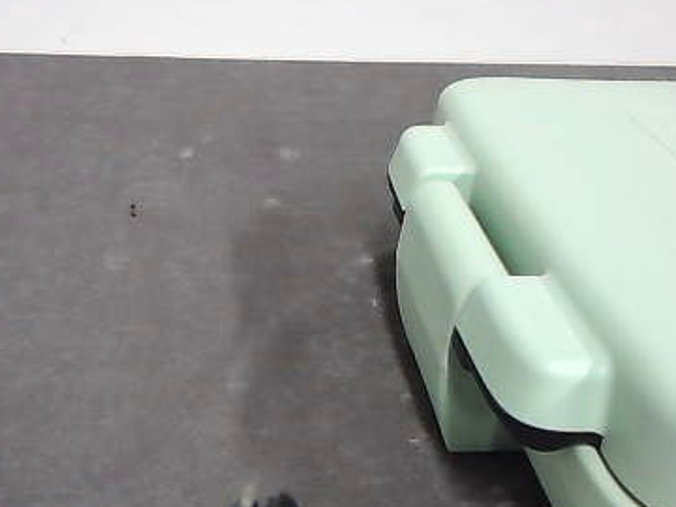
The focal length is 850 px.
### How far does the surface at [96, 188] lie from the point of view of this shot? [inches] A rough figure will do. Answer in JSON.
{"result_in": 19}

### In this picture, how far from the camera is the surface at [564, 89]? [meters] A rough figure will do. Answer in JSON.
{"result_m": 0.39}

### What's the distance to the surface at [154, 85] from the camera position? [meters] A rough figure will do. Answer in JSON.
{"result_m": 0.63}

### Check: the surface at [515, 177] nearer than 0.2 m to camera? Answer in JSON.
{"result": false}

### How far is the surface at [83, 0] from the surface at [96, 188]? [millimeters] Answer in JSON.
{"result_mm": 258}

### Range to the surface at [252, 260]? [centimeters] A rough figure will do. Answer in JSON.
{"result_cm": 42}

